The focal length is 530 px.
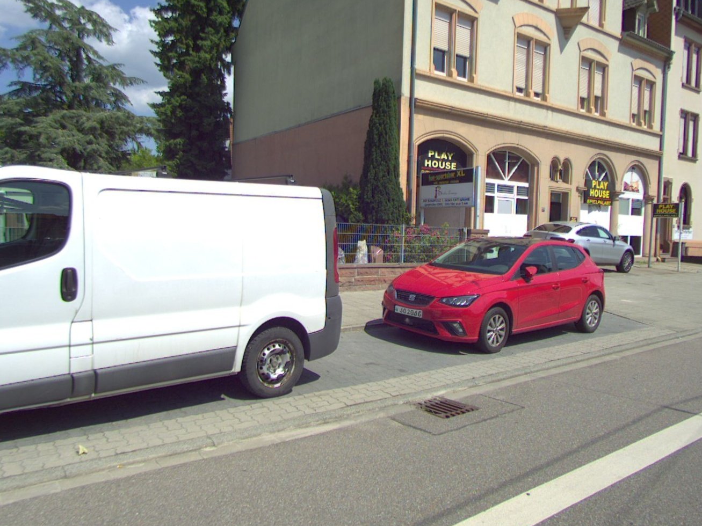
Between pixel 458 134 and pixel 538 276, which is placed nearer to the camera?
pixel 538 276

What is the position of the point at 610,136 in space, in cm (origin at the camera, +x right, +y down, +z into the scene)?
(1063, -503, 2244)

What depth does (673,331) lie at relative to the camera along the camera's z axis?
9010mm

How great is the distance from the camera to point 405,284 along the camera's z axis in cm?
753

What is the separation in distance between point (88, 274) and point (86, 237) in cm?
26

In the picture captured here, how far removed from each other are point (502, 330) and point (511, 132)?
42.7 feet

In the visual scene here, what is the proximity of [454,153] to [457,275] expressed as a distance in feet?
36.1

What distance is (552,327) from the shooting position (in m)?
8.79

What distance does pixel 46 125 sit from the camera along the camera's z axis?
4803cm

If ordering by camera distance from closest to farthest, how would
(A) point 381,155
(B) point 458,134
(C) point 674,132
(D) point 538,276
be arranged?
1. (D) point 538,276
2. (A) point 381,155
3. (B) point 458,134
4. (C) point 674,132

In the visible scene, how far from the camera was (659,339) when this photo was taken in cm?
835

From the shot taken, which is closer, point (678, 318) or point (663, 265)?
point (678, 318)

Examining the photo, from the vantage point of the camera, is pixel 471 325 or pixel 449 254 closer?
pixel 471 325

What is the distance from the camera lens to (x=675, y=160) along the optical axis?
85.2ft

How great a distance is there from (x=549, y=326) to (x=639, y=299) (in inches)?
185

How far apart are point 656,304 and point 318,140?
39.3 feet

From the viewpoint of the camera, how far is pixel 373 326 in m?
8.19

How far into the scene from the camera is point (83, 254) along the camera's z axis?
3773 millimetres

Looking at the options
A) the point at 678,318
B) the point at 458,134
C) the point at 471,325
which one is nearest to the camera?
the point at 471,325

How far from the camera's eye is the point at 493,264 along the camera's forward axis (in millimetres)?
7633

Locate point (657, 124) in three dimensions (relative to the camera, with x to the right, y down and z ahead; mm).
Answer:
(13801, -6021, 24744)

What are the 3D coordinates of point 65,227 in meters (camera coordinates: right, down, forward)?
(-2.02, -0.24, 3.66)

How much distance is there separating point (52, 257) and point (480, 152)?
15999mm
